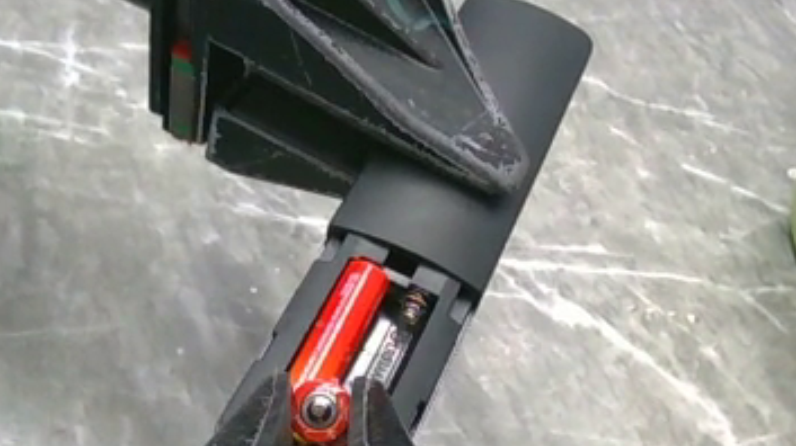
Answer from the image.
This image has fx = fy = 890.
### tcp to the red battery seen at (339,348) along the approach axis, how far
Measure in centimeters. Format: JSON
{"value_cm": 2.5}

